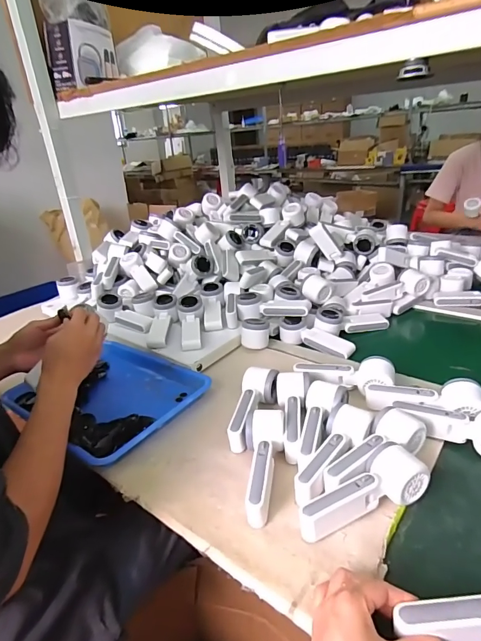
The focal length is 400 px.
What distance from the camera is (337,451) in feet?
1.710

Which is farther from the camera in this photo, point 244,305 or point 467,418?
point 244,305

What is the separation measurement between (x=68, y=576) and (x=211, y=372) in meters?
0.386

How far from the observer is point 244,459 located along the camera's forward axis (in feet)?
1.901

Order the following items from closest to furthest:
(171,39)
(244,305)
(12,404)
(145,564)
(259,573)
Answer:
(259,573) < (145,564) < (12,404) < (244,305) < (171,39)

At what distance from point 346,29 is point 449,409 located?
1.936ft

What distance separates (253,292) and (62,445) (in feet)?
1.759

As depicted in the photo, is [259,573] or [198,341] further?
[198,341]

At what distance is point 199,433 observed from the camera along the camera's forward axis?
0.647 m

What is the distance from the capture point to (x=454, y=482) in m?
0.506

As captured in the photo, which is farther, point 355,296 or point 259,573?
point 355,296

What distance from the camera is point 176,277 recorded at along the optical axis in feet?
3.550

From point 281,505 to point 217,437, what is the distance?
0.534ft

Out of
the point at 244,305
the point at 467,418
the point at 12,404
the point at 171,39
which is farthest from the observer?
the point at 171,39

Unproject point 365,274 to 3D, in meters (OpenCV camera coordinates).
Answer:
(0.323, -0.118, 1.029)

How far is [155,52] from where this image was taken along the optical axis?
46.07 inches

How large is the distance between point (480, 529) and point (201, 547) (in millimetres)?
316

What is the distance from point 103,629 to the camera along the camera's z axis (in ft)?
1.800

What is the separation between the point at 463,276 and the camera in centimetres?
100.9

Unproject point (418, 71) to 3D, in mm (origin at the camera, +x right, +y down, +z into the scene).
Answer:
(244, -341, 547)

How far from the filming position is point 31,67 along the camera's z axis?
1.031m

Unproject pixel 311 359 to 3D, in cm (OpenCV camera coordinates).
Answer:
(14.5, 7.9, 81.4)

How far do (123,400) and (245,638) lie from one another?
1.894ft
